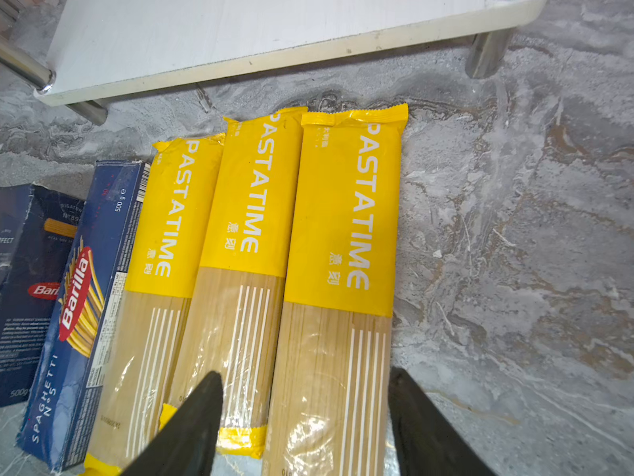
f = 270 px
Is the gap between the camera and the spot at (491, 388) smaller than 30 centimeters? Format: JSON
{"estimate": true}
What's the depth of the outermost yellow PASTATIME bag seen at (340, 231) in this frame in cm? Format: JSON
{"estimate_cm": 21.0}
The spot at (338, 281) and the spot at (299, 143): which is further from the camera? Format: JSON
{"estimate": "spot at (299, 143)"}
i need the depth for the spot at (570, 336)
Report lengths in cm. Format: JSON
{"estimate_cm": 18.1}
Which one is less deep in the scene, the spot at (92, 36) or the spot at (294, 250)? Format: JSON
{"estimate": "spot at (294, 250)"}
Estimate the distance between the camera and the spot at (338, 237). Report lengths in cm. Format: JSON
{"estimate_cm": 21.0}
